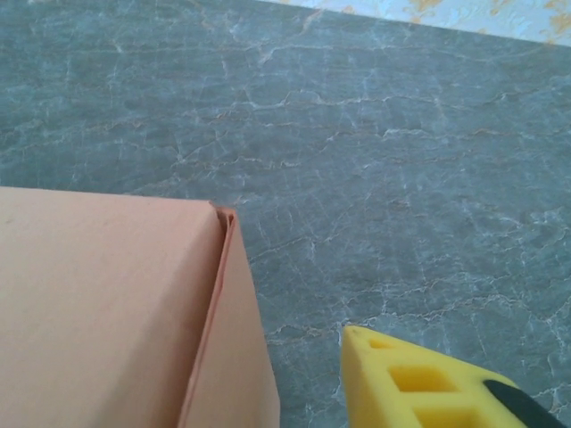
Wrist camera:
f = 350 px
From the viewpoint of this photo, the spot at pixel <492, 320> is 23.5 centimetres away.
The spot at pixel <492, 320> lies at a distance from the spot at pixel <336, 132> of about 18.3 centimetres.
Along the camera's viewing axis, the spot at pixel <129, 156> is 27.6 centimetres out.
